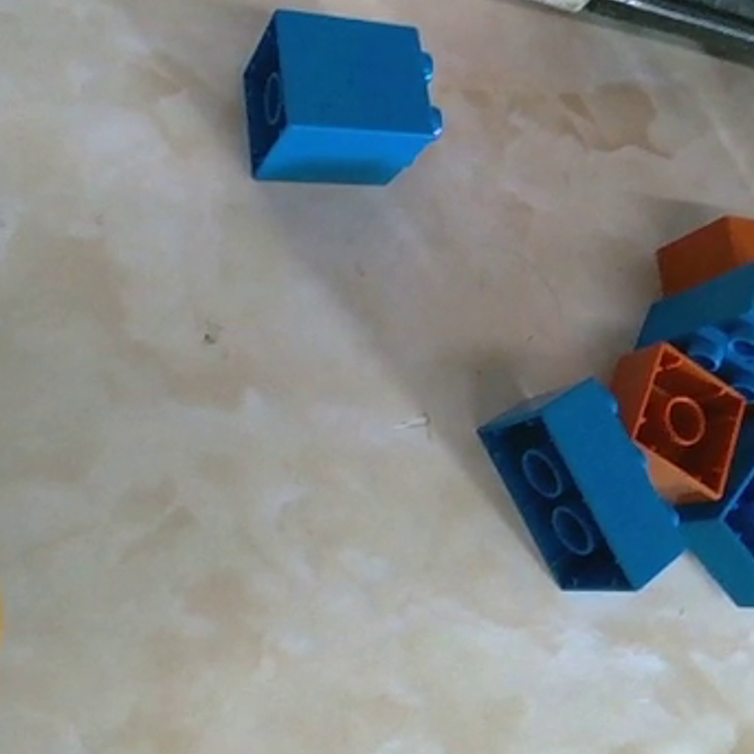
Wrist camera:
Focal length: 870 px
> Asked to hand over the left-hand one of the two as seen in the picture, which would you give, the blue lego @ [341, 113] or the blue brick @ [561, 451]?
the blue lego
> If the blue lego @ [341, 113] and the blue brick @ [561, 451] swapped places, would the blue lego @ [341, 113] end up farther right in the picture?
yes
